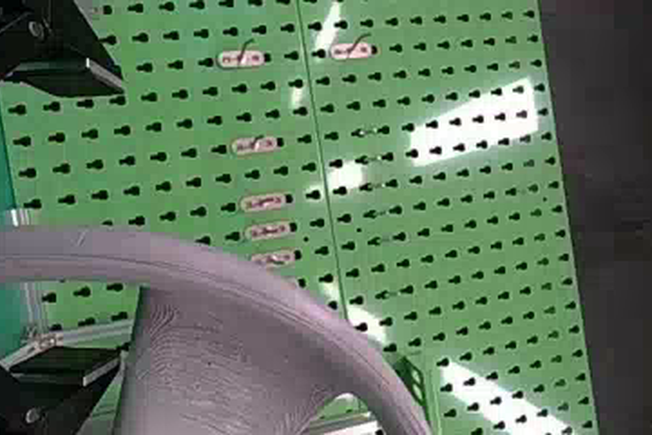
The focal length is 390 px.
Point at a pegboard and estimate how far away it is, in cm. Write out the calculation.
Location: (410, 171)
Endpoints: (31, 217), (565, 217)
Size in the image = 565 − 31 = 534 px
True size ≈ 98.1 cm
Distance from the camera = focal length × true size ÷ size in the image = 390 × 98.1 ÷ 534 = 71.6 cm
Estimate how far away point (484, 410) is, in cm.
75.4
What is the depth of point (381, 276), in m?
0.72
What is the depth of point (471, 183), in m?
0.76
